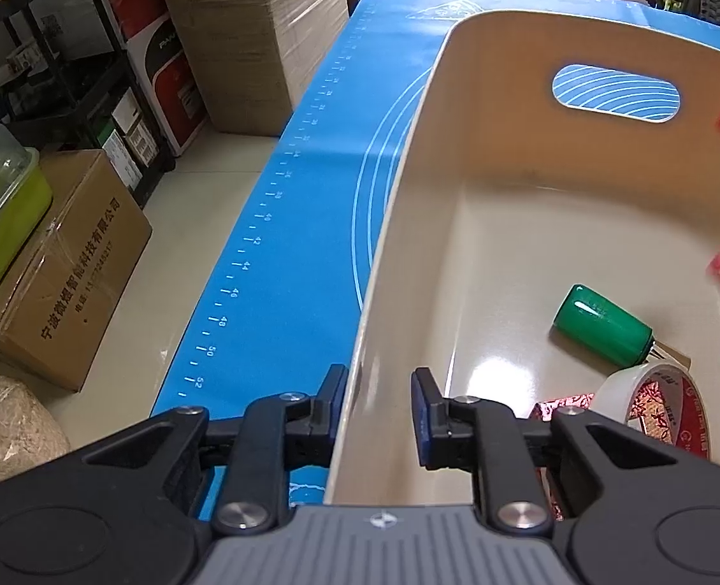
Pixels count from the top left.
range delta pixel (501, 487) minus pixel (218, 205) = -89.1 centimetres.
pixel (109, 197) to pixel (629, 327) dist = 86.0 centimetres.
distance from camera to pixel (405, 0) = 45.9 centimetres.
